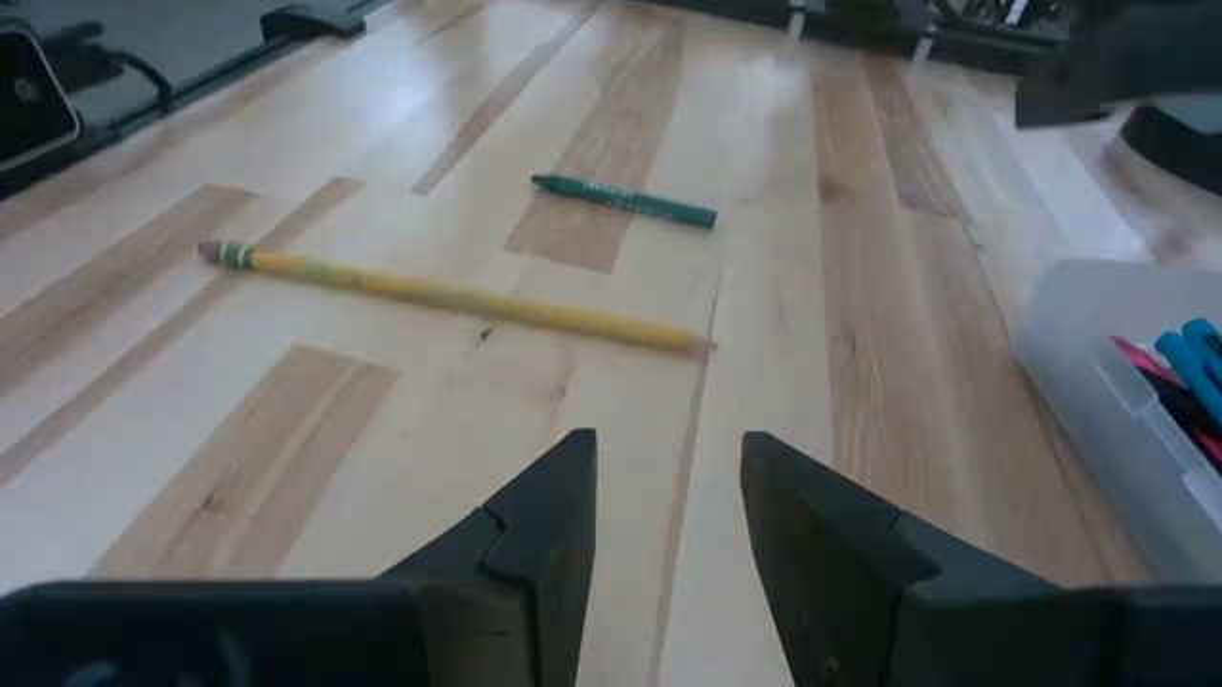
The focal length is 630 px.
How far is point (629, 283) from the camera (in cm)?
24.8
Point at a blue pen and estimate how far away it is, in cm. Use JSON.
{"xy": [1173, 344], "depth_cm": 20.4}
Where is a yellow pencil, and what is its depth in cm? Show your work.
Location: (413, 289)
Endpoints: (198, 249), (708, 346)
Apparent size = √((708 - 198)² + (346 - 249)²) = 519 px
Actual size ≈ 19.0 cm
Depth = focal length · actual size / apparent size = 630 · 19.0 / 519 = 23.1 cm
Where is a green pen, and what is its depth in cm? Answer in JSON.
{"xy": [625, 199], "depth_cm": 28.8}
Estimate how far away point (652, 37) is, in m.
0.477
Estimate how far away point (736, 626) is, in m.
0.152
